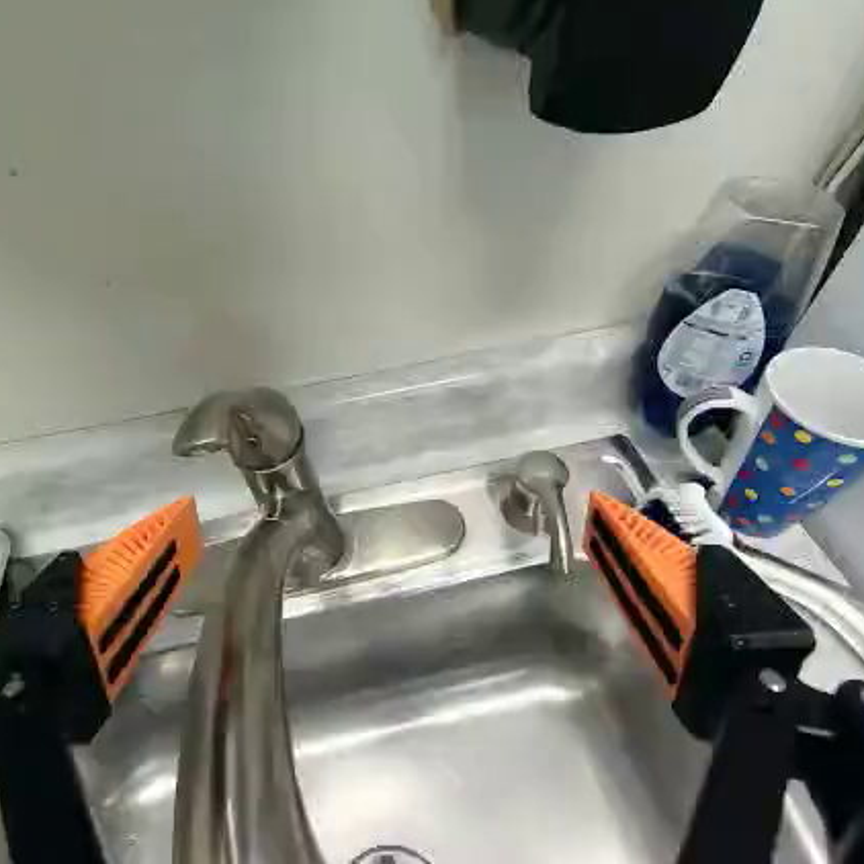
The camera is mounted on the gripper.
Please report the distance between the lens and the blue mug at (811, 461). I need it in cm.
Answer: 31.3 cm.
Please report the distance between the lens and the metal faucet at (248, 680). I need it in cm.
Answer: 17.4 cm.
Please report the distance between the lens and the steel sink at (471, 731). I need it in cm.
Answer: 48.4 cm.
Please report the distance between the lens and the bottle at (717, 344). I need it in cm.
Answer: 35.7 cm.
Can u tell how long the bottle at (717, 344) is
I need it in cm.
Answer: 21.1 cm.
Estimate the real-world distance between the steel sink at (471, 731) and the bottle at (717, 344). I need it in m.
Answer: 0.428 m.
